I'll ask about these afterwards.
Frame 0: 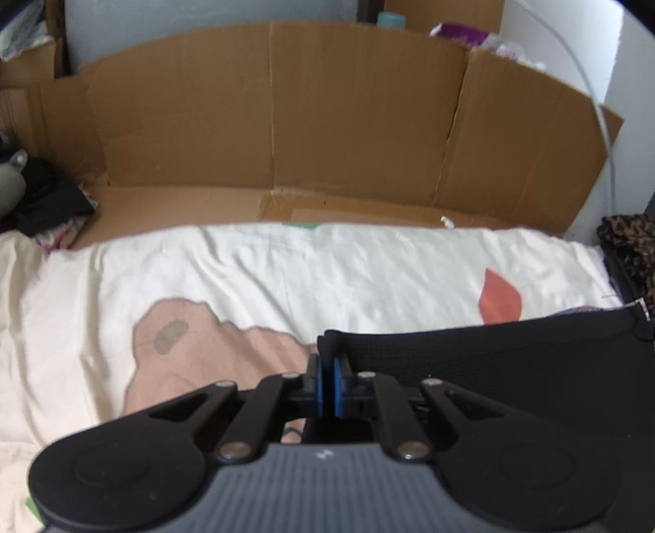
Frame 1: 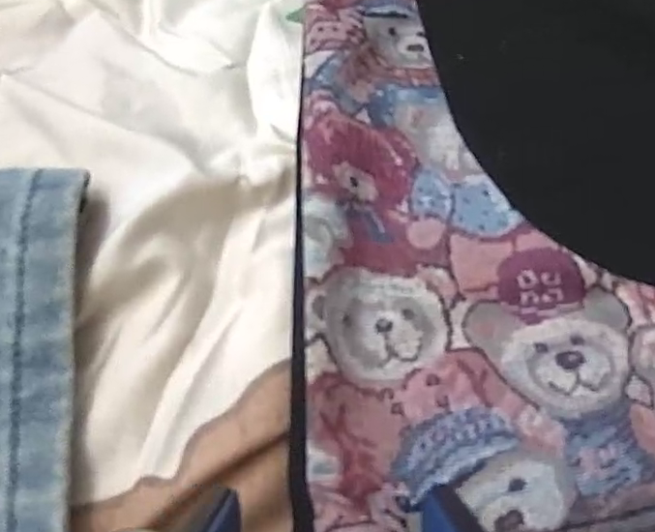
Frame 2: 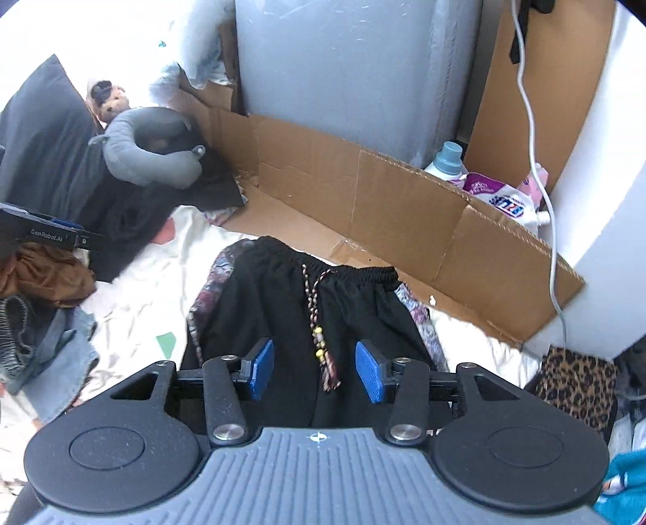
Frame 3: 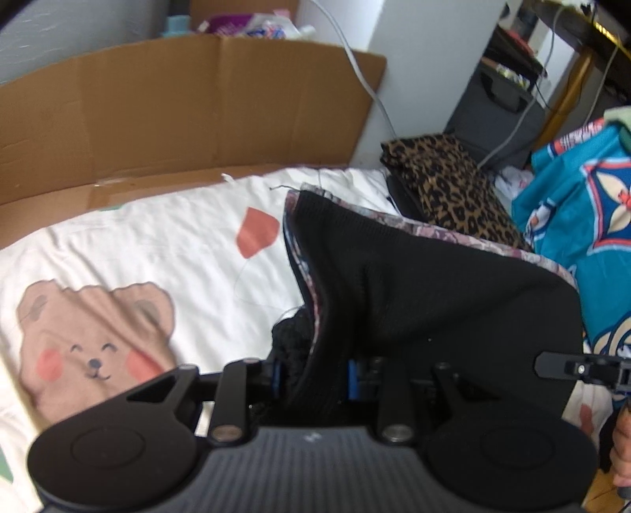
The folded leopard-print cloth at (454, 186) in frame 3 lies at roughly 0.357 meters from the camera.
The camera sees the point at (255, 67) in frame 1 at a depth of 0.273 meters.
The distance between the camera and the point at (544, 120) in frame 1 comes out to 0.244 meters.
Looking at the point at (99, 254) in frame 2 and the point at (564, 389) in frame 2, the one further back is the point at (99, 254) in frame 2.
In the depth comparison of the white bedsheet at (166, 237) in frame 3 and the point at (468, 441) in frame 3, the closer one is the point at (468, 441) in frame 3.
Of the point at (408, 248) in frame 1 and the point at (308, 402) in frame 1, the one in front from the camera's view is the point at (308, 402) in frame 1.
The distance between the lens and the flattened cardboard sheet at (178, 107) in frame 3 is 0.319 meters.
